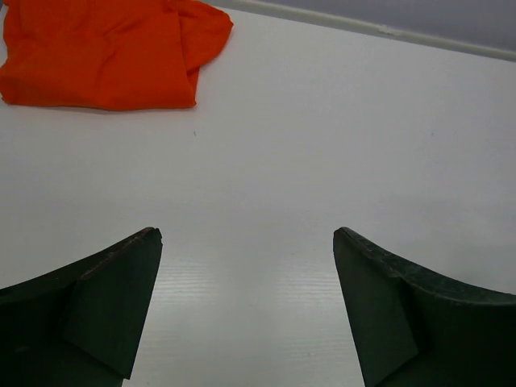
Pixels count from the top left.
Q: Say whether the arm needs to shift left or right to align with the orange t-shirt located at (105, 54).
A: Left
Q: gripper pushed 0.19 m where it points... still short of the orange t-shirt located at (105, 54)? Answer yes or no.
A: Yes
